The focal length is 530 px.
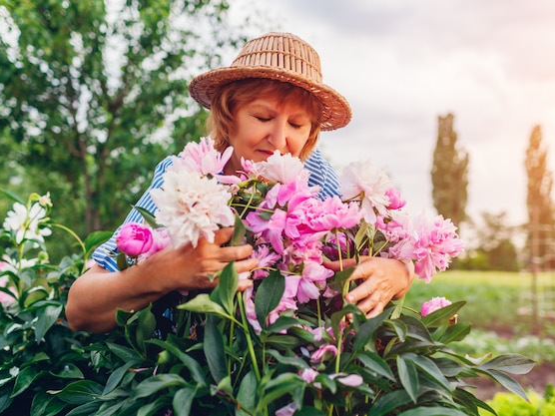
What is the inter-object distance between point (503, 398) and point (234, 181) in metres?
2.04

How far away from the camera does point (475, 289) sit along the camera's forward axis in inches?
481

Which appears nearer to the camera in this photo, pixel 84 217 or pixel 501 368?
pixel 501 368

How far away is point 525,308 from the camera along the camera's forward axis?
363 inches

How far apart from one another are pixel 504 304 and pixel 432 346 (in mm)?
9864

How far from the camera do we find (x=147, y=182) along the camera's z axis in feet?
13.7

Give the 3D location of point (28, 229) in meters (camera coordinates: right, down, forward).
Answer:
(-0.85, 0.08, 1.83)

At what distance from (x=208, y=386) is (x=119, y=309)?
253mm

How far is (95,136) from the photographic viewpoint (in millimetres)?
4855

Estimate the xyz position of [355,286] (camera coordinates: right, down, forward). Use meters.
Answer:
(0.16, 0.16, 1.09)

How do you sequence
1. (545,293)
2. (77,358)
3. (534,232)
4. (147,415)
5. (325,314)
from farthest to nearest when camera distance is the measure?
(545,293) > (534,232) > (77,358) > (325,314) > (147,415)

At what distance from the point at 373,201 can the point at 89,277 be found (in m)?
0.65

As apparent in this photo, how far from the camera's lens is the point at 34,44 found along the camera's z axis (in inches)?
167

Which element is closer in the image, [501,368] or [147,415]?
[147,415]

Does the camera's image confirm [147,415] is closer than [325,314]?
Yes

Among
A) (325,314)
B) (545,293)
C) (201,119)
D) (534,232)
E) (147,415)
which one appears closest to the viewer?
(147,415)

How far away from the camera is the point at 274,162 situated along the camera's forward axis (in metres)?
1.01

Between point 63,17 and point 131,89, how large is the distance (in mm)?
814

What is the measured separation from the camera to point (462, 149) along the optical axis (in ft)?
102

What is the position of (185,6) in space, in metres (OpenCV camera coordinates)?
(-0.85, -1.86, 4.91)

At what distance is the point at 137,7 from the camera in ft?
15.7

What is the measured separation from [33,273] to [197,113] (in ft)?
10.0

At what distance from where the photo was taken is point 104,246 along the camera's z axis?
4.32 ft
